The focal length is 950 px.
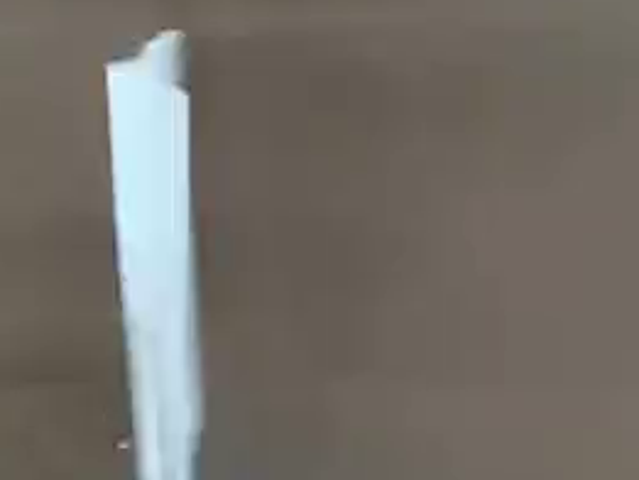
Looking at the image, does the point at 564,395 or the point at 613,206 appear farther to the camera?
the point at 564,395

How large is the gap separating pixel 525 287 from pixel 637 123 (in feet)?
0.224

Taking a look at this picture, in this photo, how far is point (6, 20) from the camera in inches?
11.35

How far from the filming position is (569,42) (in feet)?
1.013

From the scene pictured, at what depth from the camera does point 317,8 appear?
29.6 cm

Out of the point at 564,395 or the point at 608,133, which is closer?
the point at 608,133

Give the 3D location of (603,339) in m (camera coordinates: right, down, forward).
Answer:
(0.104, 0.037, 0.359)

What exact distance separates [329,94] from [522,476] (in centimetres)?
17.9

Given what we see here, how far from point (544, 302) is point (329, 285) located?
7.9cm

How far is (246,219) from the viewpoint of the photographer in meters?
0.325

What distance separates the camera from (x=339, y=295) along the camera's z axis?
0.342m

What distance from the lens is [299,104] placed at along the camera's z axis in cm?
30.9

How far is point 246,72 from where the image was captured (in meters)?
0.303

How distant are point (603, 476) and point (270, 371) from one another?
14.4 cm

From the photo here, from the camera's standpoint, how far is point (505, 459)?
381mm

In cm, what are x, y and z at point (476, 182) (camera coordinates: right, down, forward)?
(5.2, -1.9, 32.7)

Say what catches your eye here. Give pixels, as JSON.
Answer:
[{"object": "white tissue", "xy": [153, 258]}]
